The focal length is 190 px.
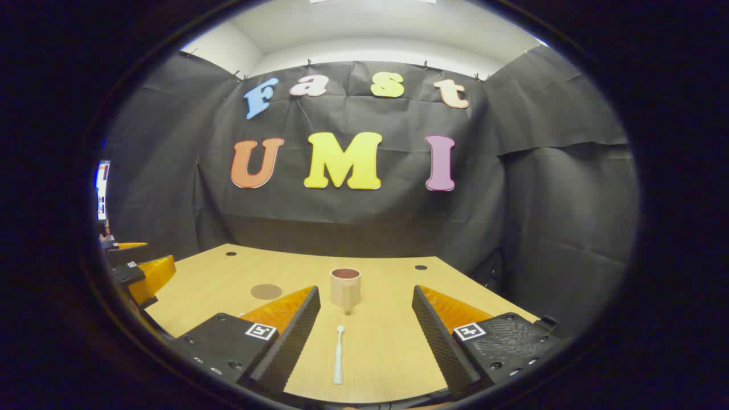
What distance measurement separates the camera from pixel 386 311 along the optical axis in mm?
385

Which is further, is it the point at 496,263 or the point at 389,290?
the point at 496,263

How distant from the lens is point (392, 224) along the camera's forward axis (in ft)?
2.677

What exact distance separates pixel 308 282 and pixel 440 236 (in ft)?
2.059

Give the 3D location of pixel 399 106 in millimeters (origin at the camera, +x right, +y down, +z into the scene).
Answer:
(177, -635, 830)

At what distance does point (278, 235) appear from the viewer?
81.0 cm

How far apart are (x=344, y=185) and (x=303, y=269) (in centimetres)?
44.7

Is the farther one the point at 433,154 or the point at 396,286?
the point at 433,154

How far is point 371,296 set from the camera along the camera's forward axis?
17.90 inches

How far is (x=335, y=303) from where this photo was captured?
1.326 feet

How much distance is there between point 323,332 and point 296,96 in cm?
122.2

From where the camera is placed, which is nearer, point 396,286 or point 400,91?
point 396,286

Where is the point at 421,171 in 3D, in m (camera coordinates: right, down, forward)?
(0.249, -0.203, 0.795)

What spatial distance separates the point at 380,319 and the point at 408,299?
0.121 meters

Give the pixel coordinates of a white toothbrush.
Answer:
(339,353)

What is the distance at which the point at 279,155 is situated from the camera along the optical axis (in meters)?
0.826

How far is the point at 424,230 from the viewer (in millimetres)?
819

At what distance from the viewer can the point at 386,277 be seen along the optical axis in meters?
0.586
